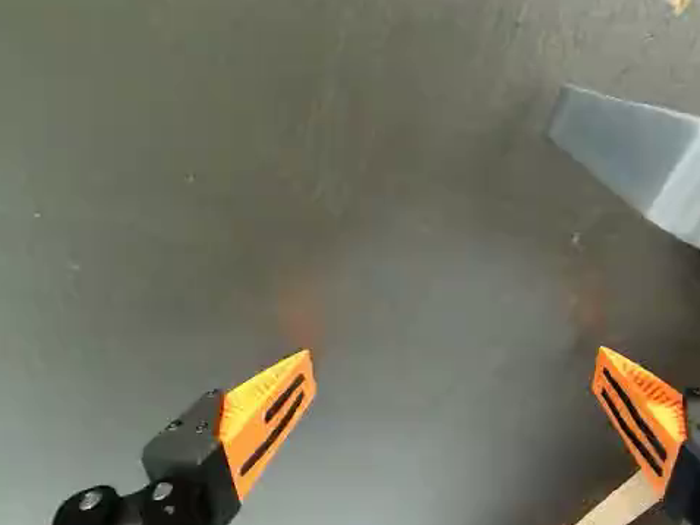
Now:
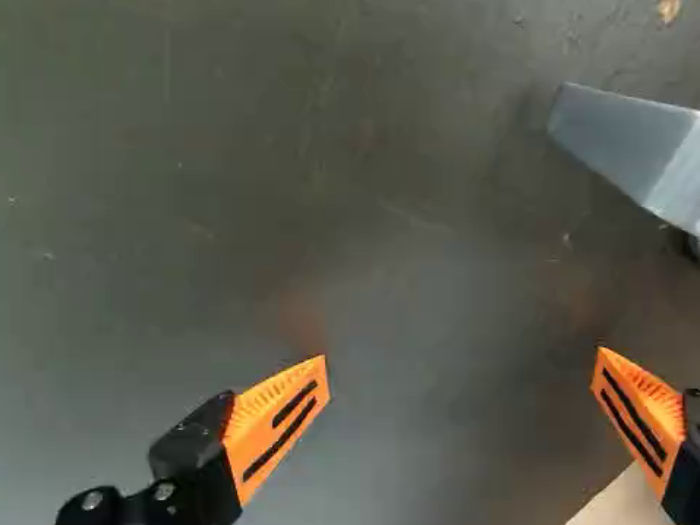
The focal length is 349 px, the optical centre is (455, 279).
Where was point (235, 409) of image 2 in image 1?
moved
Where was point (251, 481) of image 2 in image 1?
moved
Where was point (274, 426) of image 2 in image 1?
moved
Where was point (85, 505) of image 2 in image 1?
on the gripper
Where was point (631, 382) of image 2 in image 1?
moved
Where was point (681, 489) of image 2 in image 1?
on the gripper
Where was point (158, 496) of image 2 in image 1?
on the gripper
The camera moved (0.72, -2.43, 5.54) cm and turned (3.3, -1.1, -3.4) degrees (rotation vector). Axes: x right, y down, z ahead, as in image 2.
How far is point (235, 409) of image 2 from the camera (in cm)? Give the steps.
In image 1: it moved, so can't triangulate
Depth by eye ≈ 12.8 cm
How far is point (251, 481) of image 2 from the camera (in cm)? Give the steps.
In image 1: it moved, so can't triangulate
Depth by eye ≈ 12.2 cm
